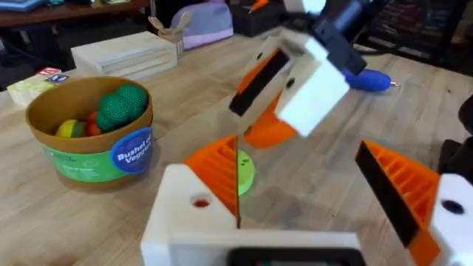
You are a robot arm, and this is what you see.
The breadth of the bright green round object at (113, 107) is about three centimetres.
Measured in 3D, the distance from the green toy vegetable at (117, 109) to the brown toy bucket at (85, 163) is seven centimetres.
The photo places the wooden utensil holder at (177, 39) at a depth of sixty-seven centimetres.
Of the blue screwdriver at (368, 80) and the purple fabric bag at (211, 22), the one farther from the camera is the purple fabric bag.
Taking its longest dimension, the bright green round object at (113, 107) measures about four centimetres.
